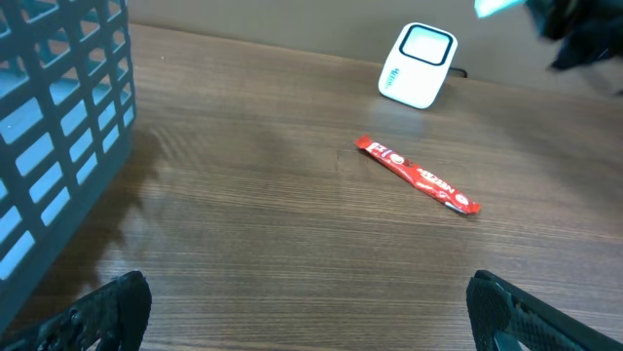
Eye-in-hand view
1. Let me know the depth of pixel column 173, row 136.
around 13.9 in
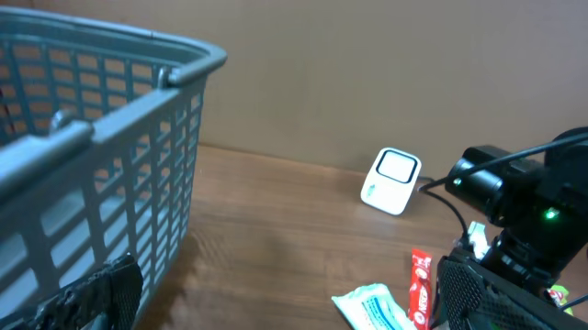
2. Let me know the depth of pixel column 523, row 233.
around 11.4 in
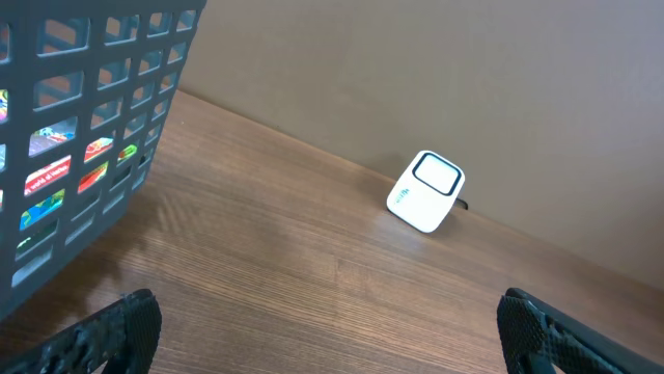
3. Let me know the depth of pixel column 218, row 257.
around 12.6 in
